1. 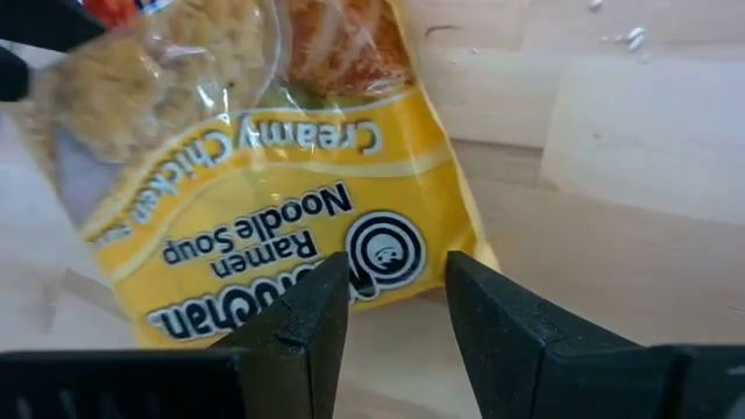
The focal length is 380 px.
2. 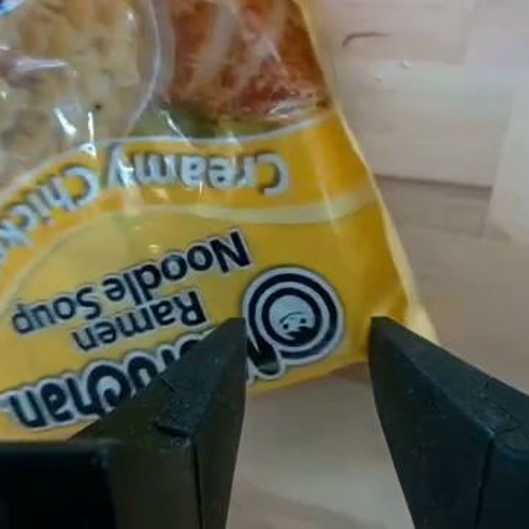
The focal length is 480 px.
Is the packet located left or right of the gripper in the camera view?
left
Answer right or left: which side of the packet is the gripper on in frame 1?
right
